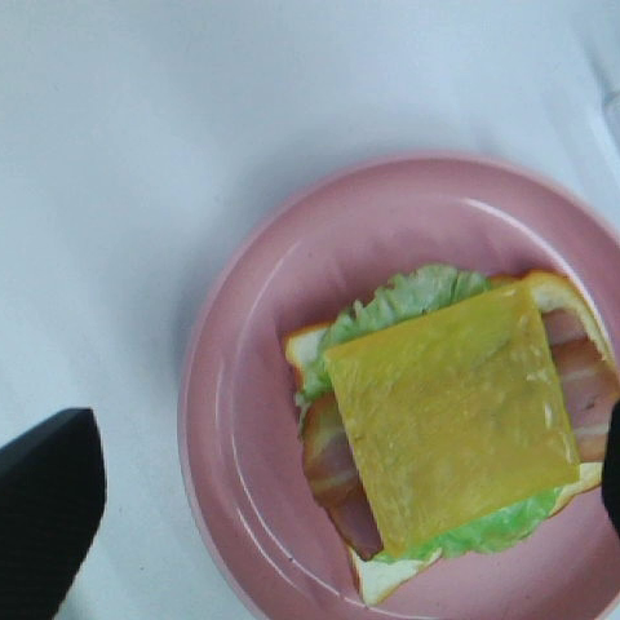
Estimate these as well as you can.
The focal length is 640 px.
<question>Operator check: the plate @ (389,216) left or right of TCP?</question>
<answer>right</answer>
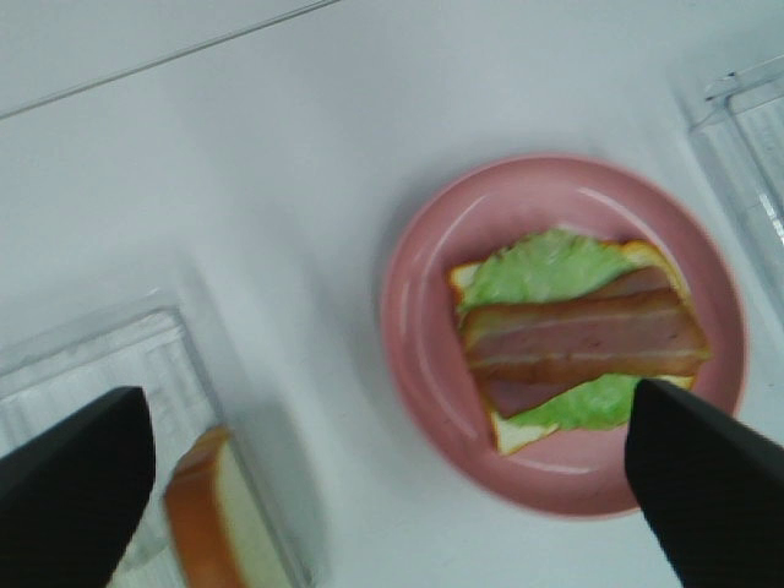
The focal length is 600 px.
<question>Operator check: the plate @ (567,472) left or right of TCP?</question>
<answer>right</answer>
